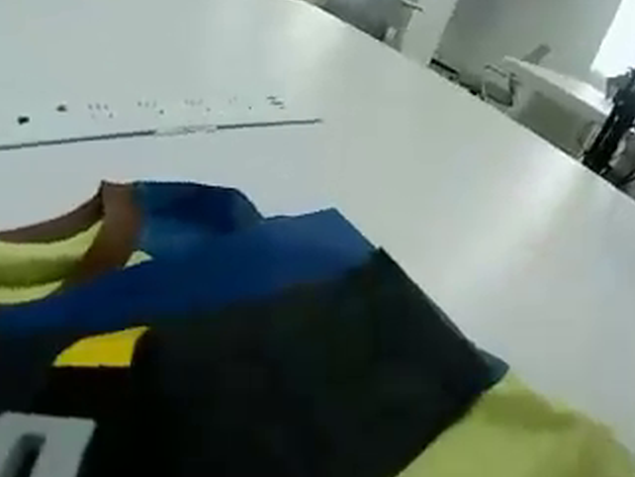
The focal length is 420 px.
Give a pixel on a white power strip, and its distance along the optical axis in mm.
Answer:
(151, 115), 288 mm

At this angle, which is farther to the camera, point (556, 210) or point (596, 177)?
point (596, 177)

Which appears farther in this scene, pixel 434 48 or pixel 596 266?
pixel 434 48

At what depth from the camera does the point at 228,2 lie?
67.0cm

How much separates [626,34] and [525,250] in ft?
15.23

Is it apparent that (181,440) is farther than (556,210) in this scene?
No

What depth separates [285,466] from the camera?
0.412 feet

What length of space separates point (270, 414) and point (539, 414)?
0.12 metres

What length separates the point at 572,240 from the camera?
347mm

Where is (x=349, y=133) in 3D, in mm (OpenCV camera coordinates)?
(28, -97, 376)

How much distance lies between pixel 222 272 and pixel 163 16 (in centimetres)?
46.8

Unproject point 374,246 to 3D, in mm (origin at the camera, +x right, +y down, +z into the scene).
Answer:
(33, 5, 242)

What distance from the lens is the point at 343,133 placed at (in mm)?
371

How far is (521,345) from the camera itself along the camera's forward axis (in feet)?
0.71

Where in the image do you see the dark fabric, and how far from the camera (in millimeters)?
(279, 381), 150 millimeters

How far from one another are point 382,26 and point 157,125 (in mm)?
2544

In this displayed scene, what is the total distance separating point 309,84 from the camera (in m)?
0.45

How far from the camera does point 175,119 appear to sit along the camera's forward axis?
296 mm

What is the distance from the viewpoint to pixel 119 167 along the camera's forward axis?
23.4 centimetres
